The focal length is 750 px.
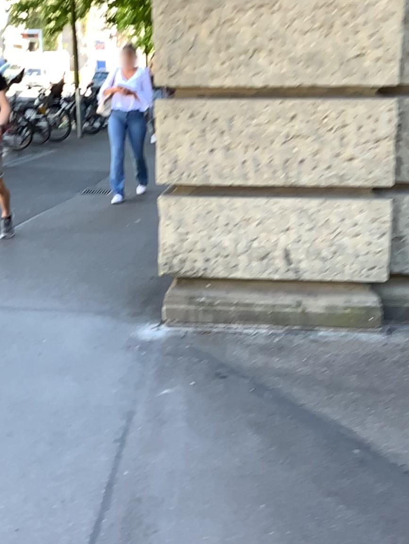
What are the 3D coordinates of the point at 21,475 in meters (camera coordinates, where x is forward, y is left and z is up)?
(2.66, 0.64, -0.71)

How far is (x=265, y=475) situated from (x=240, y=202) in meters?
1.69

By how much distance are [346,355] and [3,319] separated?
1919mm

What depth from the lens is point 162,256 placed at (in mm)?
4118

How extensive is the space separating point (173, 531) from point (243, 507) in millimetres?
262

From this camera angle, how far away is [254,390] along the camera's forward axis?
3.40 metres

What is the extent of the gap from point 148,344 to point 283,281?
81cm

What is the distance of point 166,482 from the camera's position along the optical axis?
263 cm

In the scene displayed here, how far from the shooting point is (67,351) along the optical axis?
12.6 ft

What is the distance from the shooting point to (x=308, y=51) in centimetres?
374

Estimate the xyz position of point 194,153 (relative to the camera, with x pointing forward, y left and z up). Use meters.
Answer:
(3.92, 0.05, 0.62)

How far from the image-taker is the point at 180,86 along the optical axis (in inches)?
152

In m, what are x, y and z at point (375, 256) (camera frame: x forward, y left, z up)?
(3.99, -0.91, 0.08)

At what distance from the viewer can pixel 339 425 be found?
10.0ft

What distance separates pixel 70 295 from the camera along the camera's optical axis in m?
4.76

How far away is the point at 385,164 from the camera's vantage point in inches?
152
